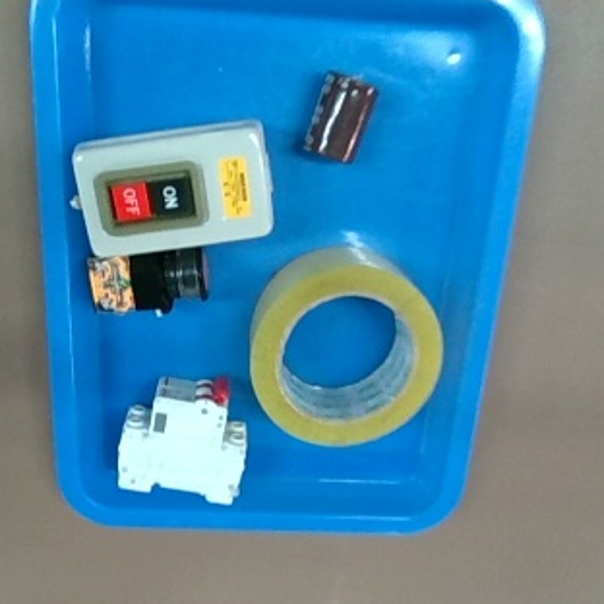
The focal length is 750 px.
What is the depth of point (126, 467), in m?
0.471
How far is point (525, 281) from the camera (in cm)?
46.7
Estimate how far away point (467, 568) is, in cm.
55.7
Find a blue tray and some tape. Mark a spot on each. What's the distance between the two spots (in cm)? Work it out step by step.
Blue tray: at (153, 39), depth ≈ 40.2 cm
Tape: at (355, 413), depth ≈ 45.7 cm
Difference across the image ≈ 23.2 cm
Depth difference = 45.7 - 40.2 = 5.5 cm
Straight-line distance = √(difference across the image² + depth difference²) = √(23.2² + 5.5²) = 23.8 cm
